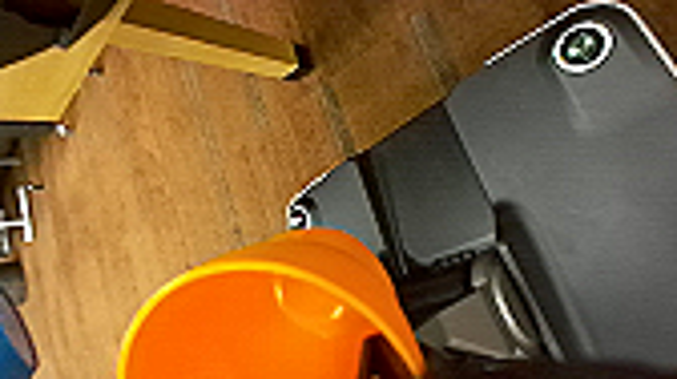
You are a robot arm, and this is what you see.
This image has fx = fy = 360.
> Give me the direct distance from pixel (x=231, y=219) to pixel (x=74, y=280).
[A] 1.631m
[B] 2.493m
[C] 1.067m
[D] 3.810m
A
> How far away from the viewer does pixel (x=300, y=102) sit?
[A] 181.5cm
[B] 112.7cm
B
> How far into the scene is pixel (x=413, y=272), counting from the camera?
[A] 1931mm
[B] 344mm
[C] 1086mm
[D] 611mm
D
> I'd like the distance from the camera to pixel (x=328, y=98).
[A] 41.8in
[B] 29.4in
A
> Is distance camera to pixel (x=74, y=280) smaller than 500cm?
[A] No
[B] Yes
B
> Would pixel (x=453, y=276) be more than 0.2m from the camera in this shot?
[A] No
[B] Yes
B
